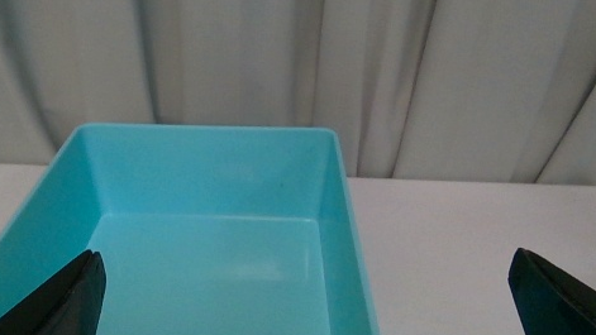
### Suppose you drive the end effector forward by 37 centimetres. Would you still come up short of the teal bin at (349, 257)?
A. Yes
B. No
B

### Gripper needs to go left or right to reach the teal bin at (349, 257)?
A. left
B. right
B

